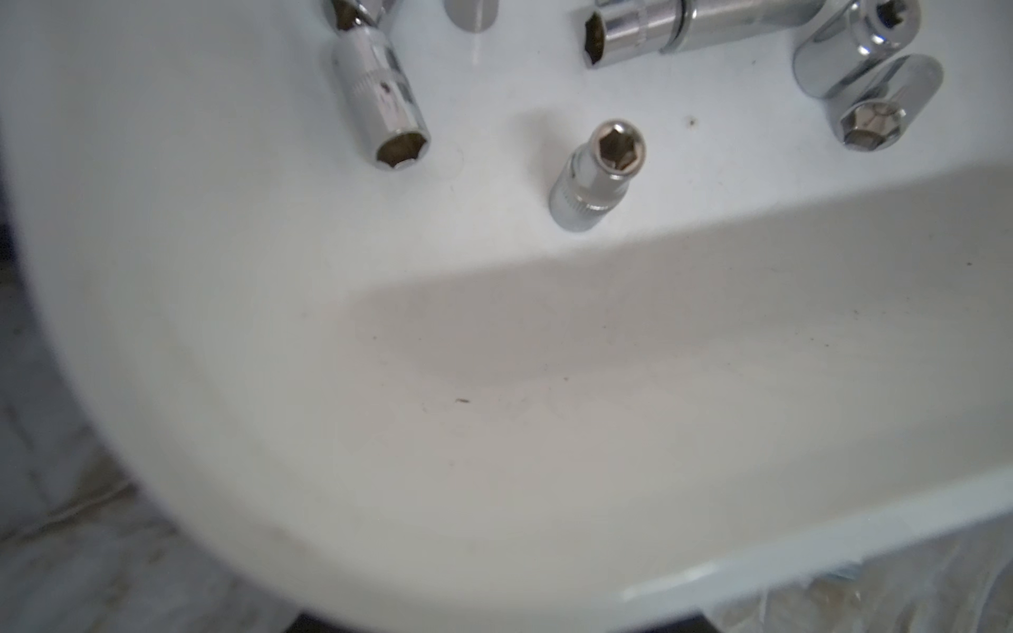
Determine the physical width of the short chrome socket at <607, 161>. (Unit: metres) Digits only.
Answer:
0.015
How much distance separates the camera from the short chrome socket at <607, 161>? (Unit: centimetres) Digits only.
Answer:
7.8
